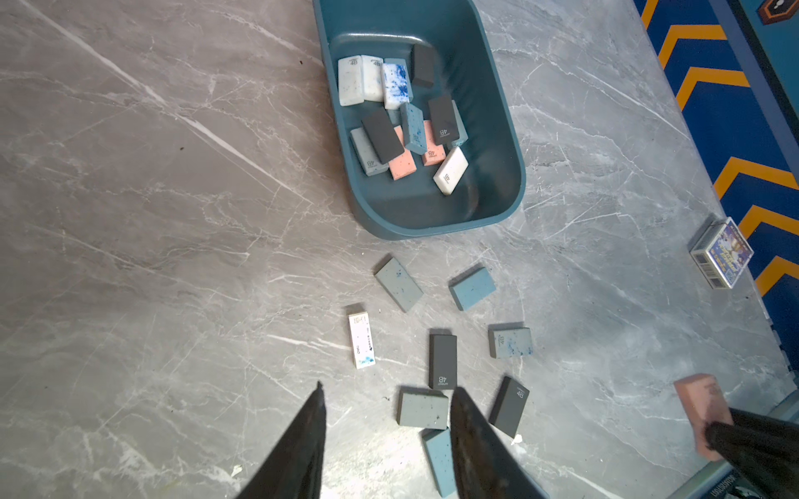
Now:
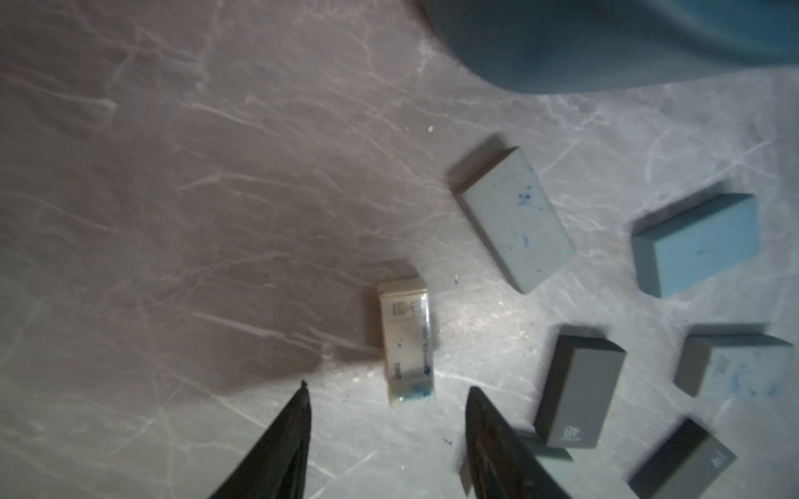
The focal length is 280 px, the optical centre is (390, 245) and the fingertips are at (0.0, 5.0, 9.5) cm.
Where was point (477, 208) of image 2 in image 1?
[382, 280]
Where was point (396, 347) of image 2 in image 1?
[356, 338]
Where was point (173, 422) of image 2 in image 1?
[250, 396]
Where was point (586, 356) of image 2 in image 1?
[439, 339]
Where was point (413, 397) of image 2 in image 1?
[366, 363]
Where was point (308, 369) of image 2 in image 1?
[317, 360]
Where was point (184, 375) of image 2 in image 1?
[259, 367]
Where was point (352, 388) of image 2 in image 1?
[337, 369]
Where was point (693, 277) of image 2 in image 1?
[474, 301]
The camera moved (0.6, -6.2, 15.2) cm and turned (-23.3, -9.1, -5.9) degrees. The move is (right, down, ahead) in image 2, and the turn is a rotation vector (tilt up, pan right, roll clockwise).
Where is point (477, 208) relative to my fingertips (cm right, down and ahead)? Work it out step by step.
In image 1: (382, 280)
Lens distortion: small
With the camera's turn undone = (382, 280) rotated by (23.3, 9.1, 5.9) degrees = (430, 165)
Shift in x = 430 − 477 = -47 px
Pixels from centre = 430 − 390 = 40 px
Depth = (focal length × move right − pixels from centre × move ahead) ÷ shift = (280 × 0.6 − 40 × 15.2) ÷ (-47) = (168 − 608) ÷ (-47) = -440 ÷ (-47) = 9.4 cm
Right of the camera = (x − centre x) × depth ÷ focal length = (477 − 390) × 9.4 ÷ 280 = 2.9 cm
Down from the camera = (y − centre y) × depth ÷ focal length = (208 − 245) × 9.4 ÷ 280 = -1.2 cm
From the fingertips = (right, down, depth) − fingertips = (2.9, -1.2, 9.4) − (0.0, 5.0, 9.5) = (2.9, -6.2, -0.1) cm
Between the fingers? no
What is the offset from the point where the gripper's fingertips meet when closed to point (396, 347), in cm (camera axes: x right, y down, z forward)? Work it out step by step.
In image 1: (356, 338)
Lens distortion: small
With the camera's turn undone = (356, 338) rotated by (23.3, 9.1, 5.9) degrees = (399, 219)
Shift in y = 219 − 347 = -128 px
Pixels from centre = 219 − 245 = -26 px
Depth = (focal length × move down − pixels from centre × move ahead) ÷ shift = (280 × (-6.2) − (-26) × 15.2) ÷ (-128) = (-1736 − (-395.2)) ÷ (-128) = -1340.8 ÷ (-128) = 10.5 cm
Right of the camera ≈ 0.2 cm
Down from the camera ≈ 3.6 cm
From the fingertips = (right, down, depth) − fingertips = (0.2, 3.6, 10.5) − (0.0, 5.0, 9.5) = (0.2, -1.4, 1.0) cm
Between the fingers? no
